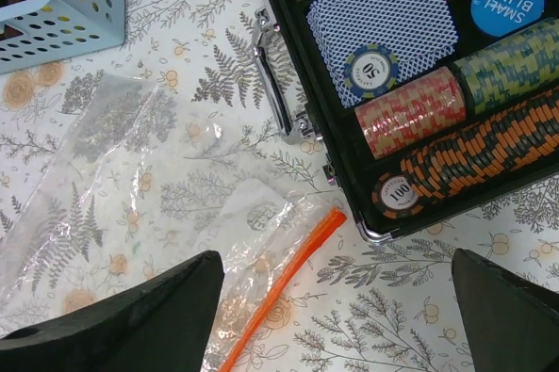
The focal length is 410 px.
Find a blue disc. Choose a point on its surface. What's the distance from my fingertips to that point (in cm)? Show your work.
Where the fingertips would meet: pixel (336, 260), depth ≈ 14.9 cm
Blue disc: pixel (508, 8), depth ≈ 29.0 cm
Ahead = object depth − fingertip depth = 29.0 − 14.9 = 14.1 cm
Right of the fingertips ≈ 12.3 cm
Down from the fingertips ≈ -16.3 cm
Distance = √(ahead² + right² + down²) = √(14.1² + 12.3² + (-16.3)²) = 24.8 cm
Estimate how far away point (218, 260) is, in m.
0.149
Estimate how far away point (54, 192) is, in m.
0.386
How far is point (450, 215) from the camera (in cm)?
26.2
